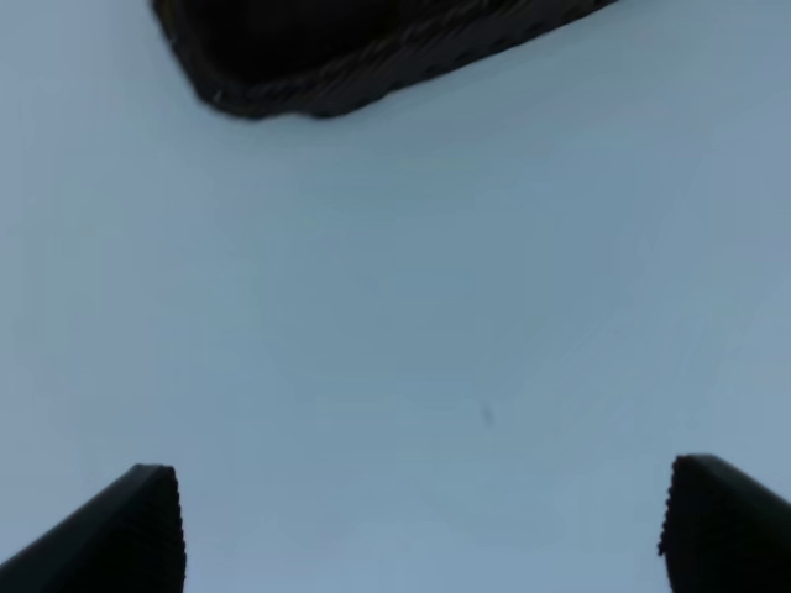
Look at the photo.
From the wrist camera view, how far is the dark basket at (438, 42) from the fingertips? 29.8cm
